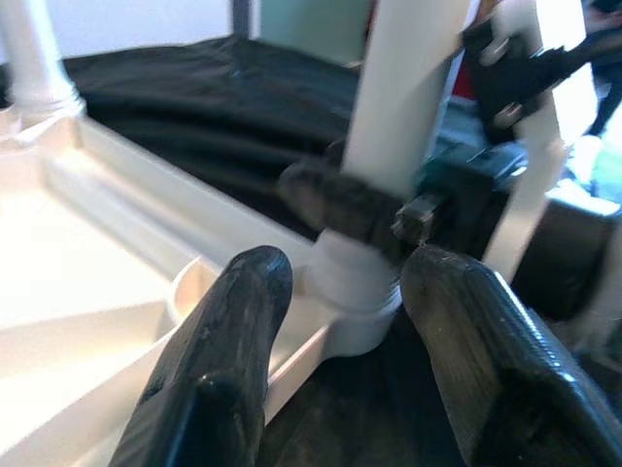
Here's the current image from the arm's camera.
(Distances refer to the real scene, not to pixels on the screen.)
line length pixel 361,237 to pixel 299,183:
3.5 centimeters.
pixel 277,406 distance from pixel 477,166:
13.1 centimeters.
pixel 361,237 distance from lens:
16.2 centimeters.
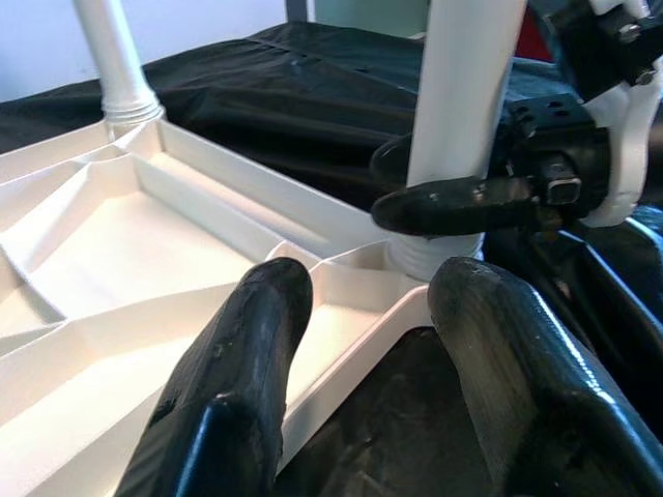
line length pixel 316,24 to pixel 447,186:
66.6 centimeters.
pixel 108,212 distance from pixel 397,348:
24.0 centimeters.
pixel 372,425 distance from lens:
19.5 centimeters.
